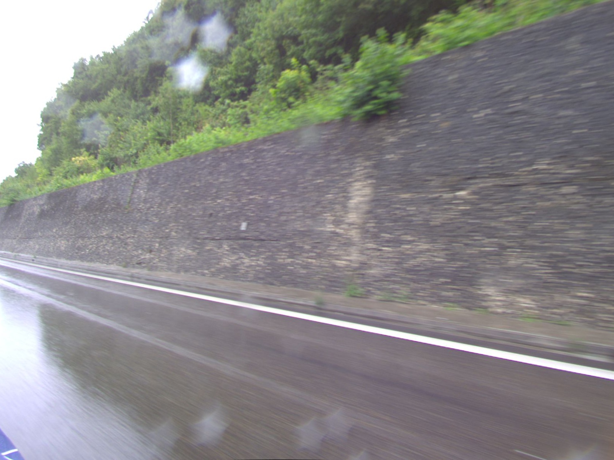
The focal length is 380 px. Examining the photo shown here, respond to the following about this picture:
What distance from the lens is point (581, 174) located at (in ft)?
20.0

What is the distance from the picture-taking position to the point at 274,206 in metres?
10.1

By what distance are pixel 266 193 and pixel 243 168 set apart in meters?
1.62

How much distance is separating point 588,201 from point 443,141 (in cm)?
264

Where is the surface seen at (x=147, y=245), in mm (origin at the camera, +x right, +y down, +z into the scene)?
(-5914, 553, 13821)

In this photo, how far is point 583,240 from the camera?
5.81 metres

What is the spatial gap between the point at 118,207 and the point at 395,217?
13.3m

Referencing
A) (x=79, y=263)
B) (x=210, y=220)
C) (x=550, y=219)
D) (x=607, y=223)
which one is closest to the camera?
(x=607, y=223)

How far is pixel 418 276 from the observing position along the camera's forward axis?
282 inches

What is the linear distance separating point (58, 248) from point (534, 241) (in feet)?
73.1

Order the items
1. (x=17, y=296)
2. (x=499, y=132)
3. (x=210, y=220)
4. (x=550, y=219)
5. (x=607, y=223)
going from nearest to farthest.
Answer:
(x=607, y=223) < (x=550, y=219) < (x=499, y=132) < (x=17, y=296) < (x=210, y=220)

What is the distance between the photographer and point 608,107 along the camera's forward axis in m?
6.11

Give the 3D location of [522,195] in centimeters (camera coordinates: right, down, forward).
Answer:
(354, -55, 657)

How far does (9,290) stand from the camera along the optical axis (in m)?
9.88

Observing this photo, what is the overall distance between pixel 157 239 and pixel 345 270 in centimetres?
813

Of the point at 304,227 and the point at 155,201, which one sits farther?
the point at 155,201

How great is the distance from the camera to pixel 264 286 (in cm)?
951

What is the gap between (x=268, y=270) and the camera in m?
9.60

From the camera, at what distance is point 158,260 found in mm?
13054

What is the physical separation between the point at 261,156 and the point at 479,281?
6761 millimetres

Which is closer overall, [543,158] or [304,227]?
[543,158]

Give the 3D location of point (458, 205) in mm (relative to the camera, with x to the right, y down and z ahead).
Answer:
(2715, -432, 7095)

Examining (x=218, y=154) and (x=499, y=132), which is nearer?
(x=499, y=132)
